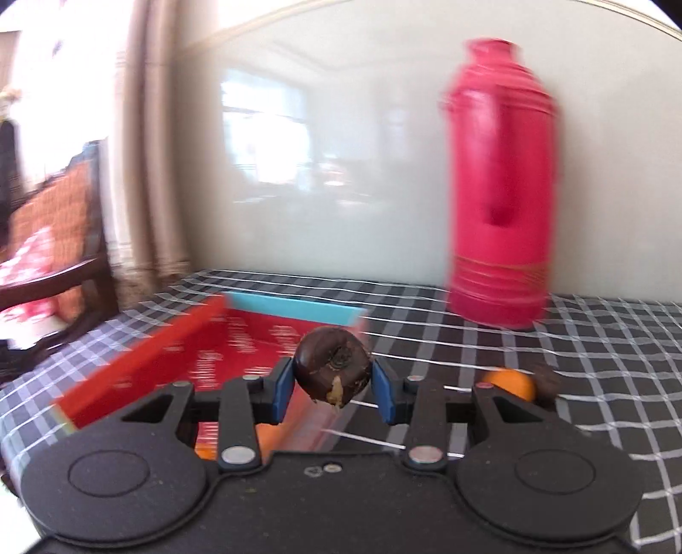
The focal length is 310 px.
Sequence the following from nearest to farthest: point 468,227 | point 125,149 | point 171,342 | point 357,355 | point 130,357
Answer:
point 357,355 → point 130,357 → point 171,342 → point 468,227 → point 125,149

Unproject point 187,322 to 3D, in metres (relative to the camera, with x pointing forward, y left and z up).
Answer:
(0.293, 0.145, -0.034)

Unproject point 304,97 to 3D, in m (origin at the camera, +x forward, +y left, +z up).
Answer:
(0.485, 0.049, 0.335)

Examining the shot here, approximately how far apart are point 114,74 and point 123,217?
0.34 metres

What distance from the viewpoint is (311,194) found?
0.54 meters

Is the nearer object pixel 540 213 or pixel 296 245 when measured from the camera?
pixel 540 213

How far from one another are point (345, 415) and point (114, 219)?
63.8 cm

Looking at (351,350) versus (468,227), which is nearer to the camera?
(351,350)

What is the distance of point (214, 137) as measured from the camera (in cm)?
58.2

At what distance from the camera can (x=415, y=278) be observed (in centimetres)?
51.0

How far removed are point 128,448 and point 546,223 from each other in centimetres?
39.8

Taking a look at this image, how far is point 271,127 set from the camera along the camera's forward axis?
20.79 inches

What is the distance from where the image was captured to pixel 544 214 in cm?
29.6

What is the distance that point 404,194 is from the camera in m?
0.48

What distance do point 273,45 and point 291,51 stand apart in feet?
0.15

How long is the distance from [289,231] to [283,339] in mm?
296

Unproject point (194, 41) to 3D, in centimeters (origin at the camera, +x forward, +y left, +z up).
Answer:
(52.0, 32.3, 57.6)

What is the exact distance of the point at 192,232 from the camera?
2.241 feet

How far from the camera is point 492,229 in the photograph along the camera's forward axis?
12.29 inches

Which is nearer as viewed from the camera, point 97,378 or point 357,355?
point 357,355

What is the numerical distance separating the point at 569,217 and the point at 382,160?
0.31m

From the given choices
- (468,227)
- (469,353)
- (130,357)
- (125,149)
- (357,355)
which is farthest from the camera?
(125,149)

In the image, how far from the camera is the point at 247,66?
0.50 metres
